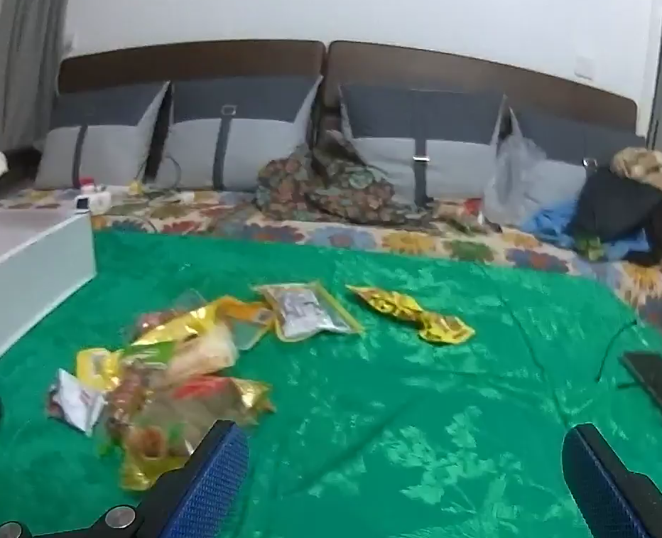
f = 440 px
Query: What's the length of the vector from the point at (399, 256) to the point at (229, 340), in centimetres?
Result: about 41.1 centimetres
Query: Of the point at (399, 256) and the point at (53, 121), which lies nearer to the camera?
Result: the point at (399, 256)
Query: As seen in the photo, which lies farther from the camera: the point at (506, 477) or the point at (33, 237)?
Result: the point at (33, 237)
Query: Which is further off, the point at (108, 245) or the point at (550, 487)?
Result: the point at (108, 245)
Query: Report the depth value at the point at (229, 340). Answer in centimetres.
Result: about 36.8 centimetres
